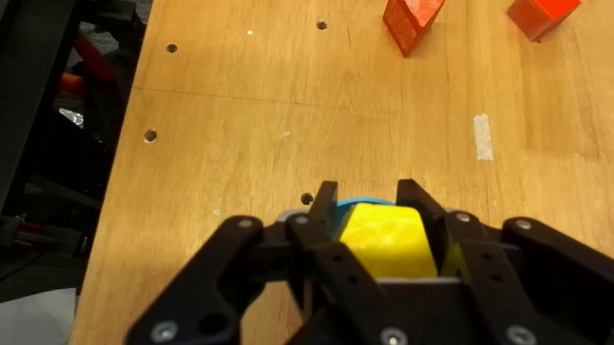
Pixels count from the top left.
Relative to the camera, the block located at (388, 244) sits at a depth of 13 cm.
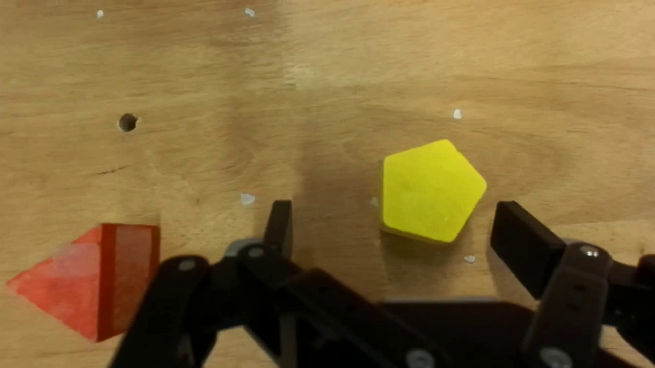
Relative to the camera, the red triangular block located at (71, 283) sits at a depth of 15 cm.
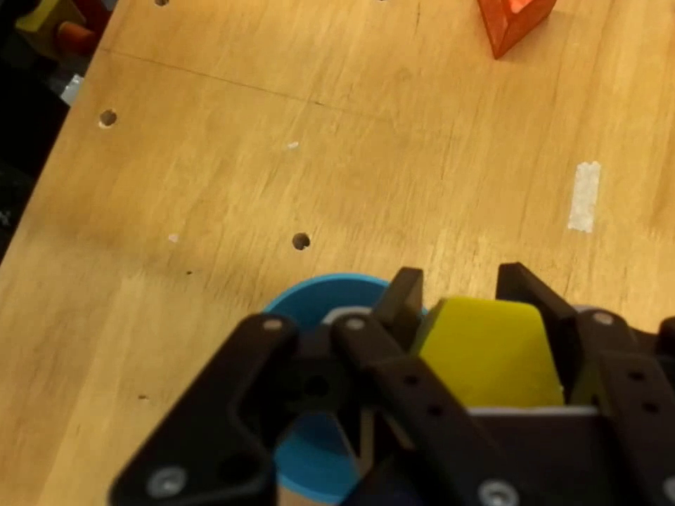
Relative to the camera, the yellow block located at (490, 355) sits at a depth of 13 cm.
